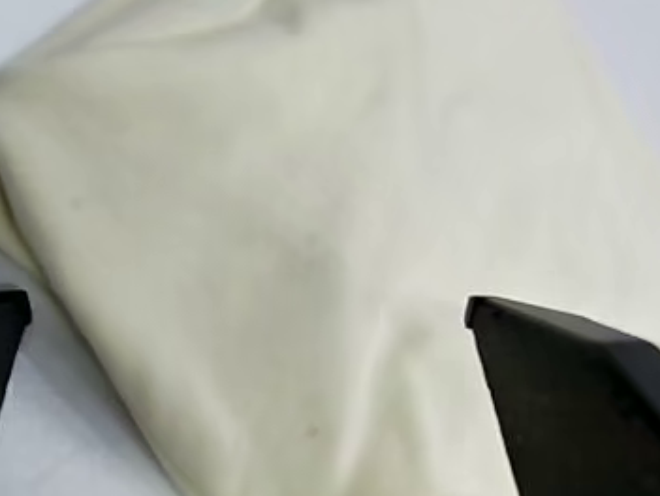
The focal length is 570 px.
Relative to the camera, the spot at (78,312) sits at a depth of 9.6 centimetres.
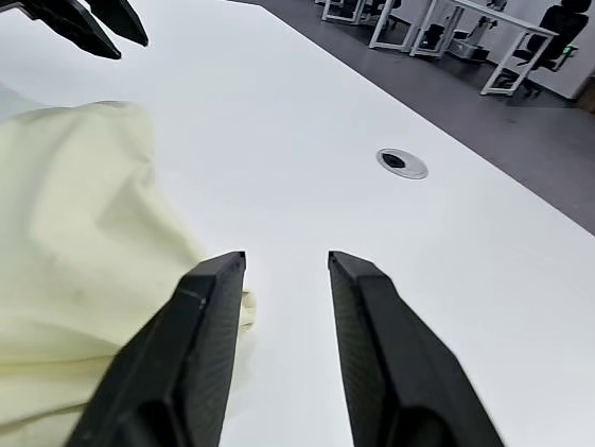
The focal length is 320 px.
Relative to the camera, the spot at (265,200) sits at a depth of 28.4 centimetres.
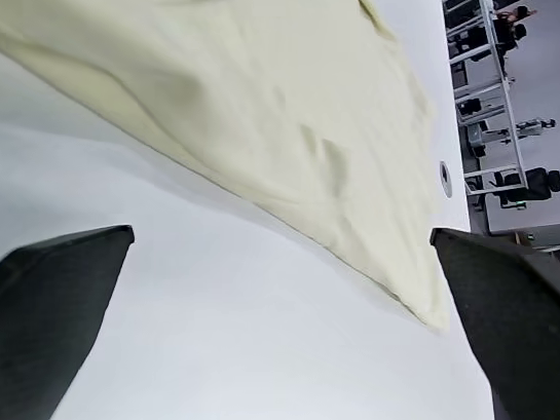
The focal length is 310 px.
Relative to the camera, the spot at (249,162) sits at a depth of 16.6 centimetres.
